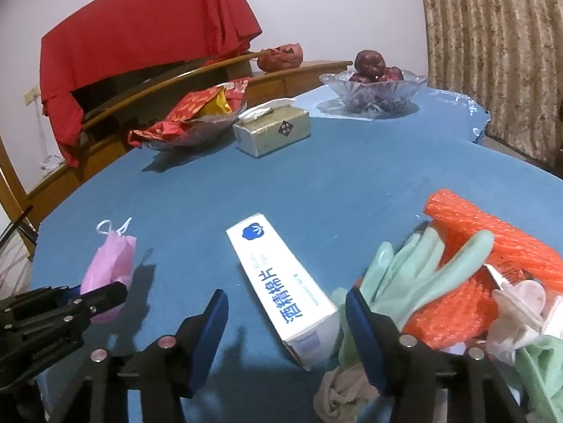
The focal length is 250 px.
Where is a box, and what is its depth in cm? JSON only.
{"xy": [282, 284], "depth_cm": 13.5}
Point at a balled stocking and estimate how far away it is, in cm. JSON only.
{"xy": [339, 401], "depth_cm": 9.5}
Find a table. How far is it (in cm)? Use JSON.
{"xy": [327, 164], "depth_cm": 34.4}
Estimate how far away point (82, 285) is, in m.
0.15
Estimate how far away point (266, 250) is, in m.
0.16
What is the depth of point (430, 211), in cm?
14.9
